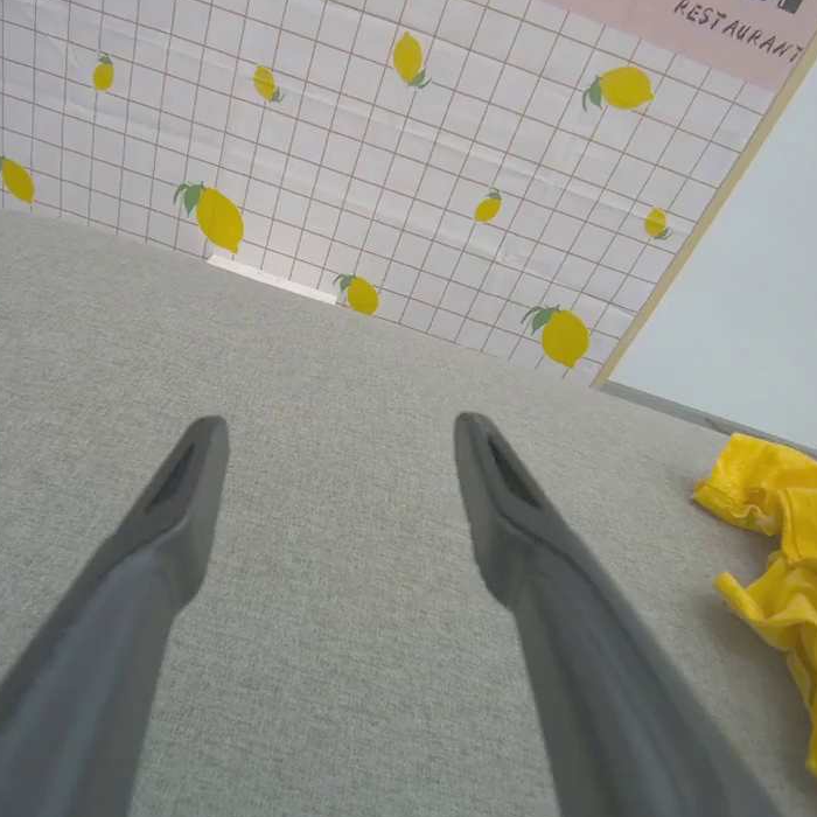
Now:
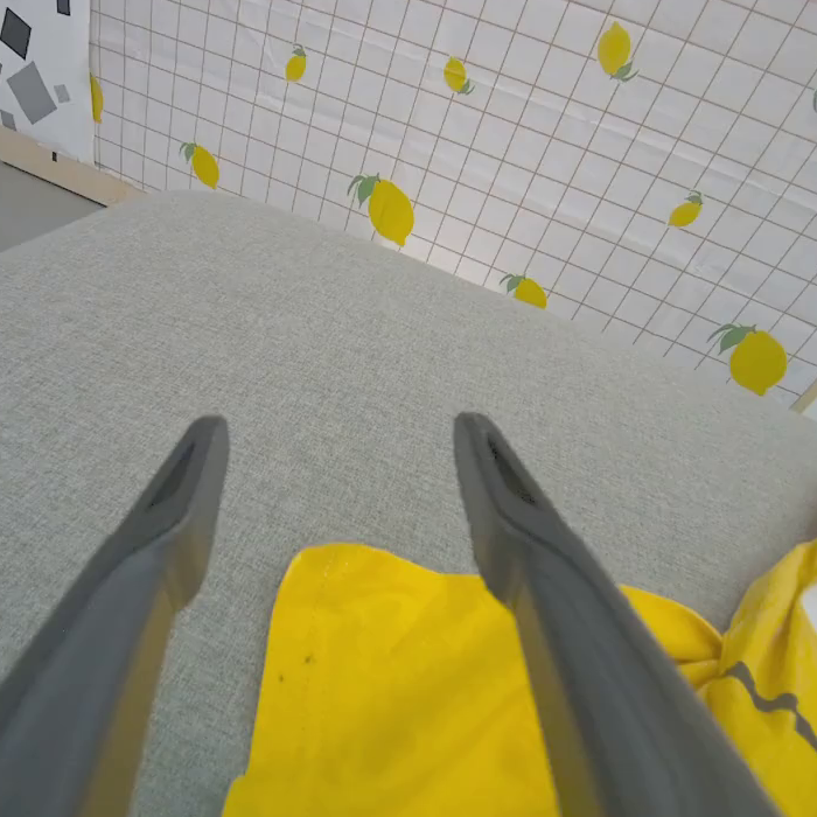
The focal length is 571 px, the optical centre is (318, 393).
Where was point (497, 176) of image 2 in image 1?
[317, 181]
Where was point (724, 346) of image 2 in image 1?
[535, 326]
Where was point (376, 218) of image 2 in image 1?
[206, 226]
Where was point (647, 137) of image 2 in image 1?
[446, 139]
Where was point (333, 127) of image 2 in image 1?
[150, 136]
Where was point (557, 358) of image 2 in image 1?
[341, 355]
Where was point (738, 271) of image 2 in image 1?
[538, 258]
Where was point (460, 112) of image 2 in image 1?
[274, 119]
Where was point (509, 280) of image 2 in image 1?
[341, 280]
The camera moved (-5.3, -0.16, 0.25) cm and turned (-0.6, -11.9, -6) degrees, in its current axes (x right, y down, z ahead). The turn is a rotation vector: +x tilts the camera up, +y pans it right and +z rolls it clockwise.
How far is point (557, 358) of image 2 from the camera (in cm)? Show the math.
Match in image 1: (341, 355)
Lens distortion: small
With the camera's turn undone = (341, 355) rotated by (0.6, 11.9, 6) degrees = (467, 357)
Disparity in x = 467 − 557 = -90 px
Pixels from centre = 467 − 318 = 149 px
Depth = (focal length × move right − pixels from centre × move ahead) / disparity = (571 × (-5.3) − 149 × 0.25) / (-90) = (-3026.3 − 37.25) / (-90) = -3063.55 / (-90) = 34.0 cm
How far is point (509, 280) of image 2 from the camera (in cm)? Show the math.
Match in image 1: (341, 280)
Lens distortion: small
With the camera's turn undone = (341, 280) rotated by (0.6, 11.9, 6) degrees = (475, 279)
Disparity in x = 475 − 509 = -34 px
Pixels from centre = 475 − 318 = 157 px
Depth = (focal length × move right − pixels from centre × move ahead) / disparity = (571 × (-5.3) − 157 × 0.25) / (-34) = (-3026.3 − 39.25) / (-34) = -3065.55 / (-34) = 90.2 cm
